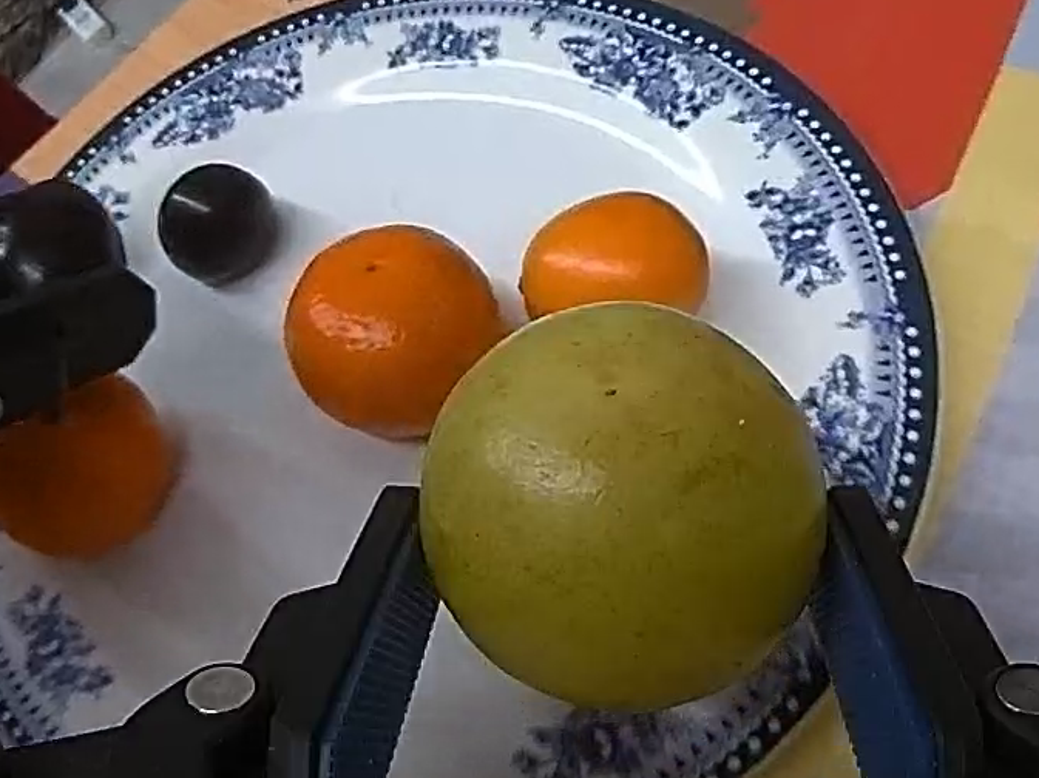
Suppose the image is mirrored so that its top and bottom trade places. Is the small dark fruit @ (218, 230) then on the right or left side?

Left.

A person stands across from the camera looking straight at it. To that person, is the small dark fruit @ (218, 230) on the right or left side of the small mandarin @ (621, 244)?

Right.

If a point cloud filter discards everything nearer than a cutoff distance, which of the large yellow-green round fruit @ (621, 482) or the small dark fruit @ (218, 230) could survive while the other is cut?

The small dark fruit.

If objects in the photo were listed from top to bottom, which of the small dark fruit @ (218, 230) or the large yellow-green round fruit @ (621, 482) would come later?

The large yellow-green round fruit.

